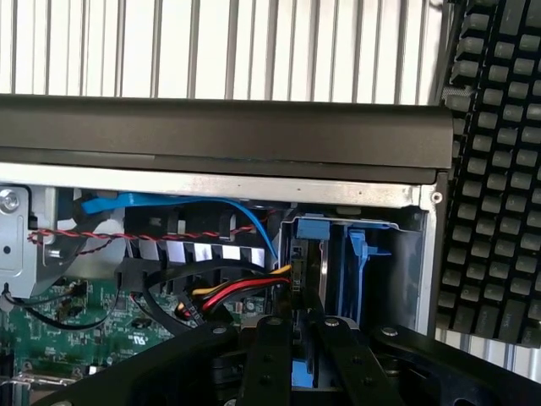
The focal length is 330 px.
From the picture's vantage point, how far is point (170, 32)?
0.341 meters

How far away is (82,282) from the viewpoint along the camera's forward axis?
33.5 centimetres

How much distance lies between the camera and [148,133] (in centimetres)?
16.1

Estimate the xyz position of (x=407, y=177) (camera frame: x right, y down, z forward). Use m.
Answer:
(0.062, -0.013, 0.149)

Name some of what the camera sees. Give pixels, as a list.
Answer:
- disk [306, 374]
- blue cable [168, 200]

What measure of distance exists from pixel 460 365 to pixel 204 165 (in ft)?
0.413

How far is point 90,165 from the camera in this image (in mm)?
167

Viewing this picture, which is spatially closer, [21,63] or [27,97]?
[27,97]

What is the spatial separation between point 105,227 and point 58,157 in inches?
3.43

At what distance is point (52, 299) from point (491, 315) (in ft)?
1.289

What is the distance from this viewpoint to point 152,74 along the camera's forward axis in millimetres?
345

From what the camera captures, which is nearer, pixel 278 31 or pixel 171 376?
pixel 171 376

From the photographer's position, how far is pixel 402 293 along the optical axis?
0.190 metres

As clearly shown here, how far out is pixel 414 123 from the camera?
0.148 metres

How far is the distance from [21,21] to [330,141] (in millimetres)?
400

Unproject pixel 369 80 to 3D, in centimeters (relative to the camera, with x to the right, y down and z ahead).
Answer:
(9.7, -12.3, 32.2)

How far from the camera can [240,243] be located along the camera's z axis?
229 millimetres

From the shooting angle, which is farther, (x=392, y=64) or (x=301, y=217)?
(x=392, y=64)
